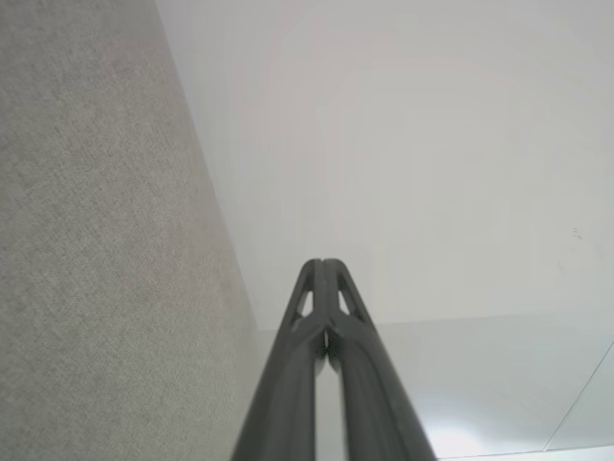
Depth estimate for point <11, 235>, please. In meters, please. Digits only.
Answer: 0.158
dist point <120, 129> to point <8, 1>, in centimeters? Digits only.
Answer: 9.0
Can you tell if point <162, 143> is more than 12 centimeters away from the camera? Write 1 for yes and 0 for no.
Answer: 1
